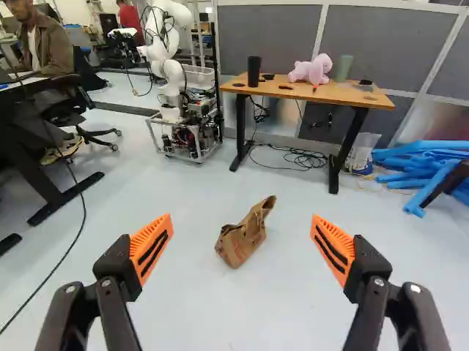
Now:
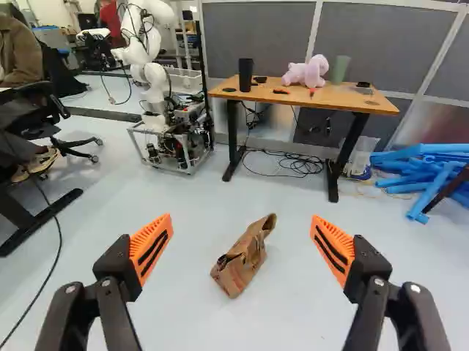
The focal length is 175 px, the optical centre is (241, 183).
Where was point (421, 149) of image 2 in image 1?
[419, 145]
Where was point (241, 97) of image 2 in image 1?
[249, 91]
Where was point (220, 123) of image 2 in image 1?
[229, 118]
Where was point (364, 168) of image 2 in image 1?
[365, 163]
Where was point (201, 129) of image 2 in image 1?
[212, 123]
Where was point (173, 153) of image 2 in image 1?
[185, 144]
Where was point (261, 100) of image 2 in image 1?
[267, 94]
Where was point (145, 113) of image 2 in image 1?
[162, 105]
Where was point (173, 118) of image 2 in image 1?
[187, 111]
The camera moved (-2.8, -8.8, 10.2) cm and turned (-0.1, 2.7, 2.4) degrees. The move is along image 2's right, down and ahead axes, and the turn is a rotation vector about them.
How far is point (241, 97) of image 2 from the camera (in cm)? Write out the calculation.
In image 1: (249, 91)
Lens distortion: small
Corrected for the turn = (249, 91) rotated by (0.1, -2.7, -2.4) degrees = (237, 91)
Disparity in y = 91 - 97 = -6 px, too small to triangulate
Estimated depth ≈ 97.9 cm
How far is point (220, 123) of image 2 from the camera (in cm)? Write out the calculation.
In image 1: (229, 118)
Lens distortion: small
Corrected for the turn = (229, 118) rotated by (0.1, -2.7, -2.4) degrees = (218, 118)
Disparity in y = 118 - 123 = -5 px, too small to triangulate
Estimated depth ≈ 177.8 cm
